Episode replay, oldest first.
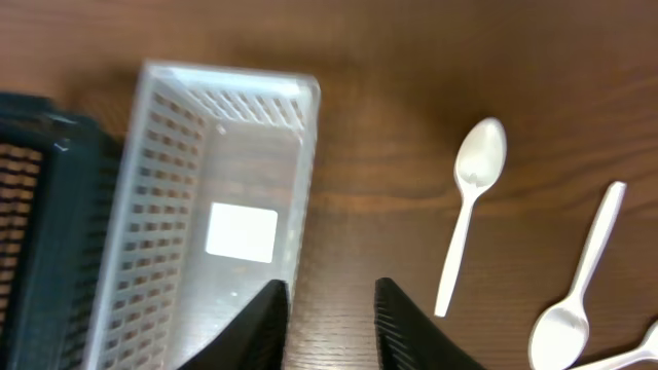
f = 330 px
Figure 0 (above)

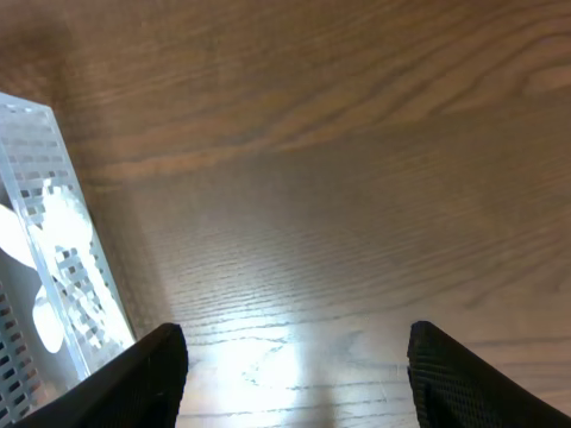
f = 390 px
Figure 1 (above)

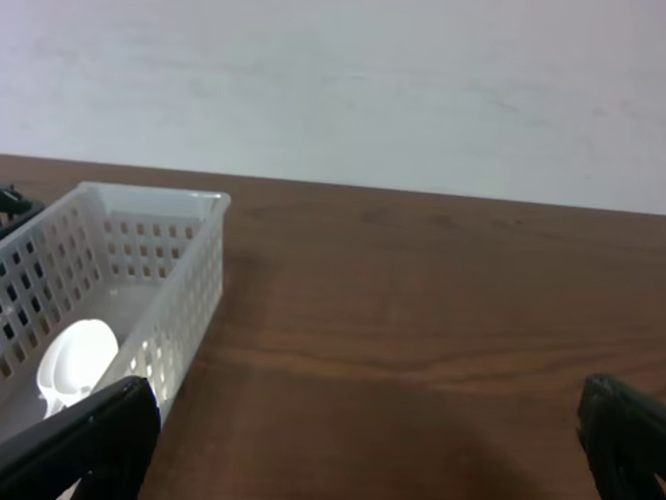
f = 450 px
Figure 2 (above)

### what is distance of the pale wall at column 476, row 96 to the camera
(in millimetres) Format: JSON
{"estimate_mm": 548}

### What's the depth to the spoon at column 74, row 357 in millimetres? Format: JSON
{"estimate_mm": 312}

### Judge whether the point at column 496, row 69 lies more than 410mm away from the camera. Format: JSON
{"estimate": true}

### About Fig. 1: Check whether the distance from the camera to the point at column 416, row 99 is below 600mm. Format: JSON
{"estimate": true}

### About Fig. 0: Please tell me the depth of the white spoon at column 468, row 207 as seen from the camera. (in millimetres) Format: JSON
{"estimate_mm": 287}

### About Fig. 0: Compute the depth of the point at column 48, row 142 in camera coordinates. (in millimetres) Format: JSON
{"estimate_mm": 235}

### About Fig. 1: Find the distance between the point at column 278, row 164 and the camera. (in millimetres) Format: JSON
{"estimate_mm": 347}

